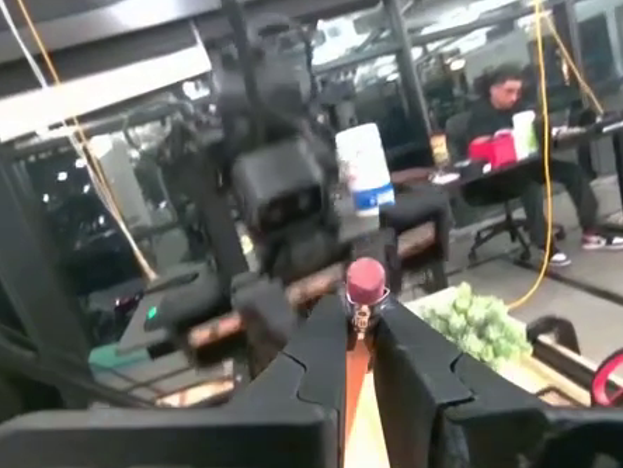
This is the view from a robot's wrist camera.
Q1. Is pixel (66, 200) nearer than 100 cm to the camera or not? Write 1 for yes and 0 for no.
A1. 0

Q2. Taking 50 cm as the threshold, is pixel (174, 364) beyond it from the camera? Write 1 for yes and 0 for no.
A2. 1

Q3. What's the range from the camera to pixel (526, 253)? Give it in cm. A rough figure will do.
A3. 300 cm

